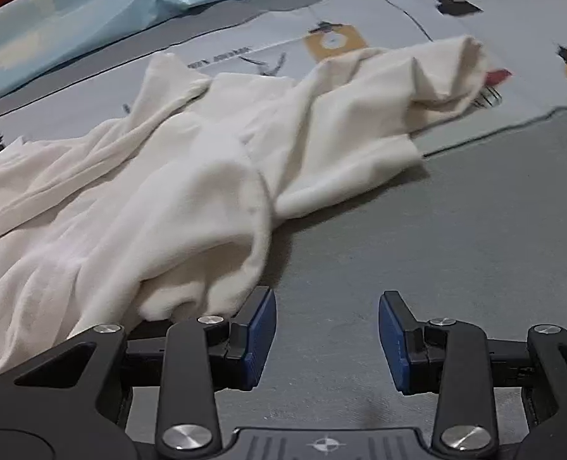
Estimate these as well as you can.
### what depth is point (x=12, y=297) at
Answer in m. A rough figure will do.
0.33 metres or so.

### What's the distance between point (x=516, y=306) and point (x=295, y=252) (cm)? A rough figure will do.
Roughly 15 centimetres.

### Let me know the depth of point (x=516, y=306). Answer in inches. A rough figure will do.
The camera is 10 inches from point (x=516, y=306).

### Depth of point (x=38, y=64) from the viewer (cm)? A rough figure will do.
That's 61 centimetres.

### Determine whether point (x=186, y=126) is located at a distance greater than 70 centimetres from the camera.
no

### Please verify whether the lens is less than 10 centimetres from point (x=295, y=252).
no

